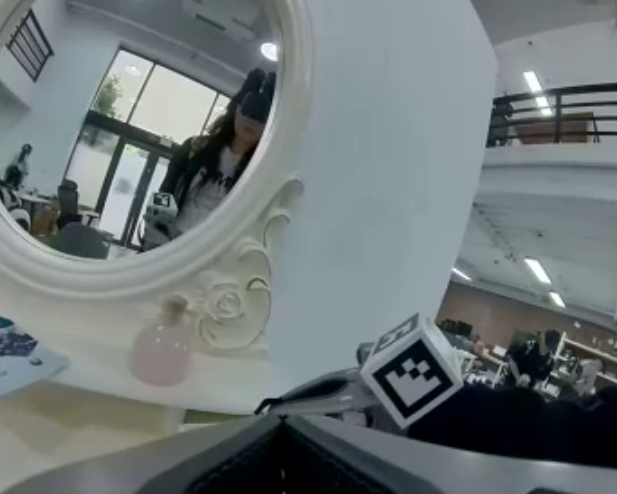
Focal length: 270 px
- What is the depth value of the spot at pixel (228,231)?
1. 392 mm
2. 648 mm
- 1. 392 mm
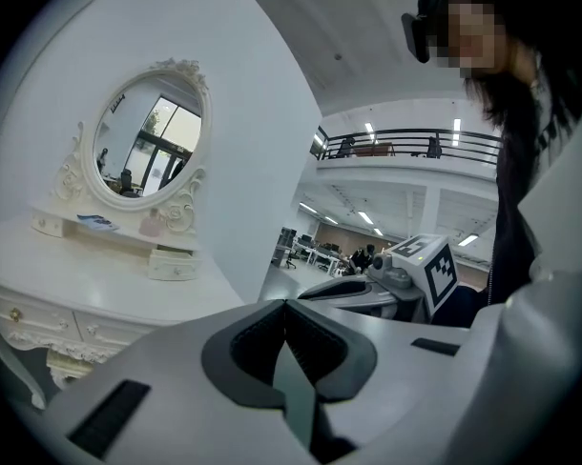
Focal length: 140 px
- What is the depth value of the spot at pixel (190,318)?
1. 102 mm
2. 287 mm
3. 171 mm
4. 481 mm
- 2. 287 mm
